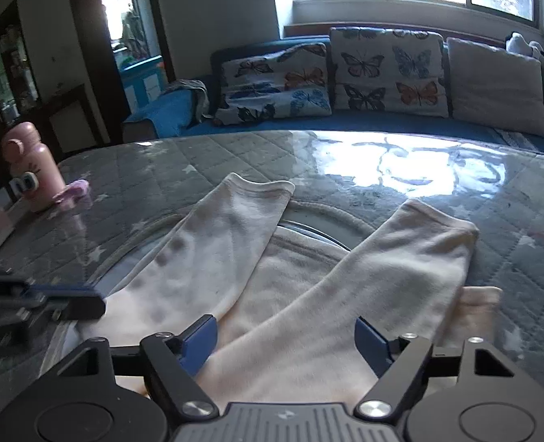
Input: How far from the camera would you say the surface at (423, 155) is?
a) 8 inches
b) 14 inches
c) 26 inches
Output: b
Input: Does the surface at (145, 133) appear deeper in the image than the surface at (363, 277)?
a) Yes
b) No
Output: a
Input: Estimate the distance from the camera to the surface at (224, 259).
a) 4 inches
b) 6 inches
c) 10 inches
d) 17 inches
Output: c
Input: Straight-line distance, the surface at (476, 323) to the surface at (224, 259)?
a) 16 inches
b) 8 inches
Output: b
Input: The surface at (476, 323) and the surface at (200, 29): how much farther off is the second one?
a) 105 inches
b) 59 inches
Output: b
Input: What's the depth of the surface at (324, 90) in this frame?
a) 58 inches
b) 28 inches
c) 14 inches
d) 7 inches
Output: a
Input: Measure the surface at (324, 90) to the surface at (423, 155), straight line.
a) 26 inches
b) 50 inches
Output: b
